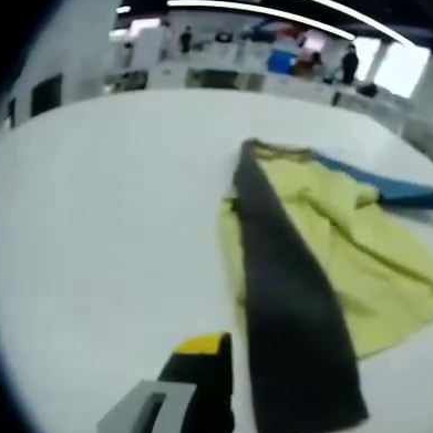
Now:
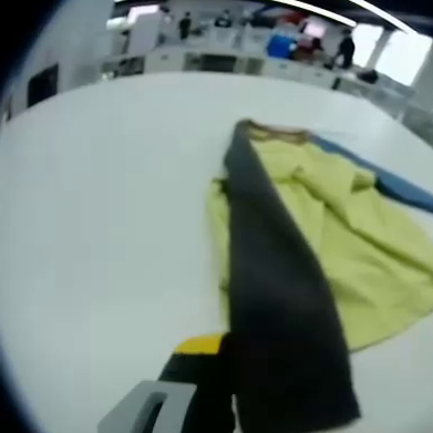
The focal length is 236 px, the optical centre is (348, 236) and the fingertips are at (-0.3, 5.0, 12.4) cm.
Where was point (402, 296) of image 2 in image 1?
[405, 306]
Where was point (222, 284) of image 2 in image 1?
[238, 299]
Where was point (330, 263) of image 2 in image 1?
[337, 277]
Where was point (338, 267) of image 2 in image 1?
[344, 281]
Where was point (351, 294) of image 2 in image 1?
[357, 305]
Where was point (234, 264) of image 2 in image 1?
[249, 280]
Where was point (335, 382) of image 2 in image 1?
[343, 387]
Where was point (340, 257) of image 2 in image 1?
[346, 271]
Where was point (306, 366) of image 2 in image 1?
[317, 372]
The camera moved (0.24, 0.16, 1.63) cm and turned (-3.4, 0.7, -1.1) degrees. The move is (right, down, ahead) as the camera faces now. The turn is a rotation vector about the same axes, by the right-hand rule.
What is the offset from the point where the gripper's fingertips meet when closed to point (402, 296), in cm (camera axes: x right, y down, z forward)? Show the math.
Match in image 1: (405, 306)
Lens distortion: small
Without the rotation = (405, 306) rotated by (3.4, -0.7, 1.1) degrees = (400, 292)
Disparity in y = 292 - 296 = -4 px, too small to triangulate
Estimated depth: about 23.9 cm
Right of the camera: about 5.7 cm
Down from the camera: about 6.3 cm
Offset = (right, down, depth) - fingertips = (5.7, 6.3, 23.9) - (-0.3, 5.0, 12.4) = (6.0, 1.3, 11.5) cm
Between the fingers? no
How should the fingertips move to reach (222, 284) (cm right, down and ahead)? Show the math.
Match in image 1: (238, 299)
Lens distortion: too large to triangulate
Estimated depth: about 15.3 cm
Right of the camera: about -9.2 cm
Down from the camera: about 3.5 cm
Offset = (right, down, depth) - fingertips = (-9.2, 3.5, 15.3) - (-0.3, 5.0, 12.4) = (-8.9, -1.5, 2.9) cm
Between the fingers? no
